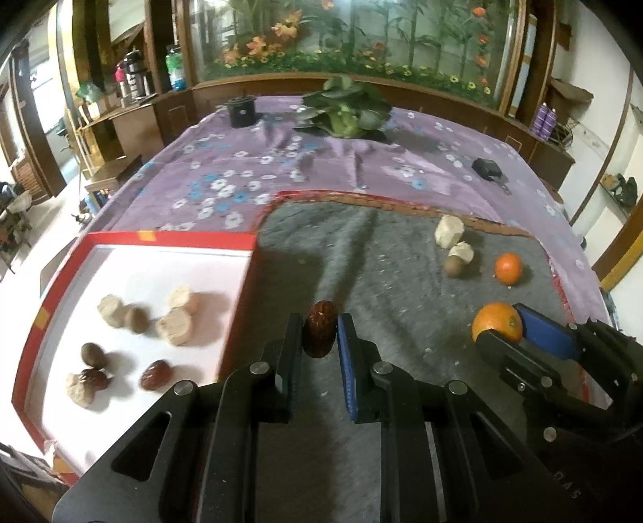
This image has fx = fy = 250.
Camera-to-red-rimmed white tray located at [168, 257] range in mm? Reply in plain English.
Estimated at 227 mm.
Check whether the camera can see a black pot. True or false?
true
